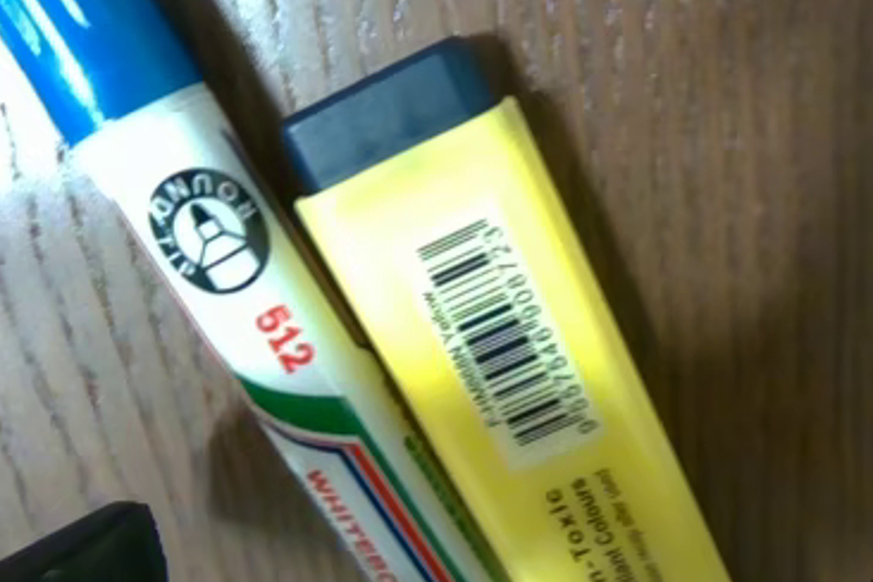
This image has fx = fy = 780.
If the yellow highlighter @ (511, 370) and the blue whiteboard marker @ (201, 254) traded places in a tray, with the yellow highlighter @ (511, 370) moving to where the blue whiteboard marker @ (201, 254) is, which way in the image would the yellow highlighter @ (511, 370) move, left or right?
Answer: left
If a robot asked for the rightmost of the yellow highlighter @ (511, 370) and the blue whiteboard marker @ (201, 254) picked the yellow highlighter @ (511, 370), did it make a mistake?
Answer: no
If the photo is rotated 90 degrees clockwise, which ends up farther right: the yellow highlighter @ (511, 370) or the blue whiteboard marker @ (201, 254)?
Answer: the blue whiteboard marker
